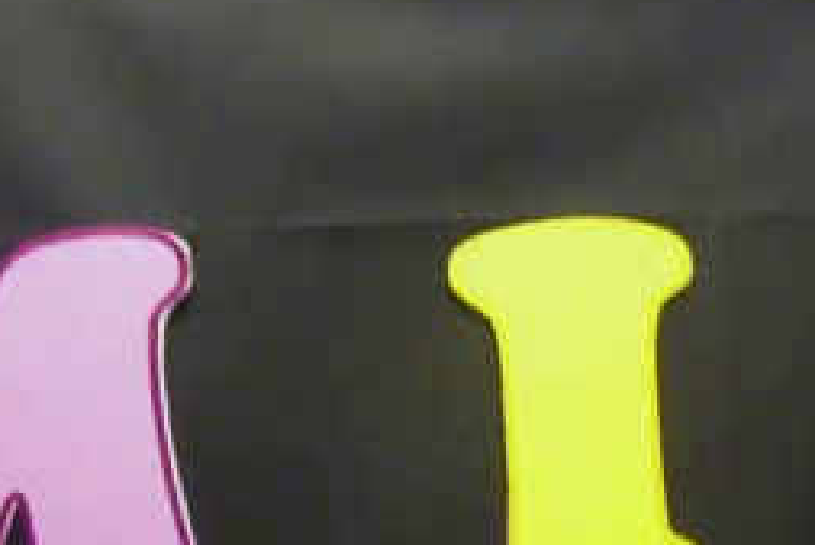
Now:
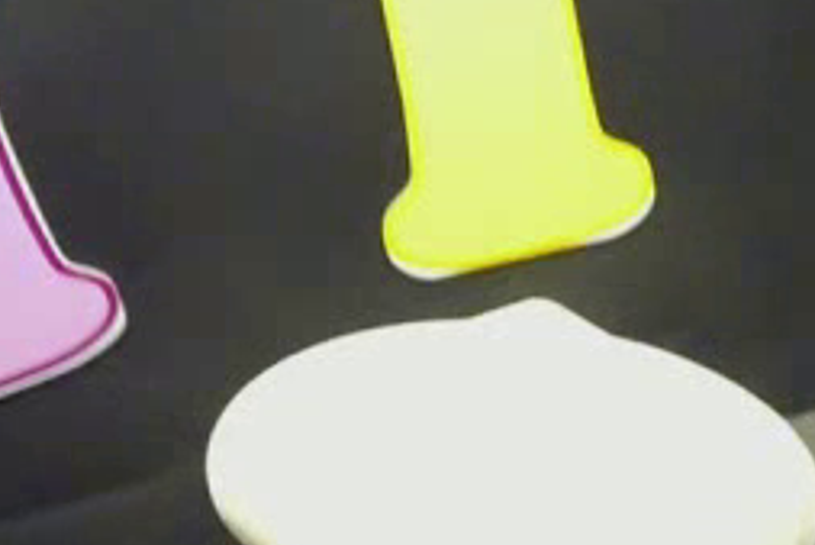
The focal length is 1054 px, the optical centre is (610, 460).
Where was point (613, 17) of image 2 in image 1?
[689, 426]
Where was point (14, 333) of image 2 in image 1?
out of view
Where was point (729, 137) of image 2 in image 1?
[774, 531]
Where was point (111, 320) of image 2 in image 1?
out of view
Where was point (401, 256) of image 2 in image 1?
out of view
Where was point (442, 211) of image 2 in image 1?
out of view
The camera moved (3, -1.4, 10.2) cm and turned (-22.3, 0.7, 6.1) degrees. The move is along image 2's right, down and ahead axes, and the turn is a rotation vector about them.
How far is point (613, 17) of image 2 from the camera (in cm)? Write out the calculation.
Same point in image 1: (689, 426)
Lens distortion: too large to triangulate
Depth ≈ 61.1 cm
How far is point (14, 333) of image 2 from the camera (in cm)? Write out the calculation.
Same point in image 1: out of view, so can't triangulate
Depth ≈ 55.9 cm
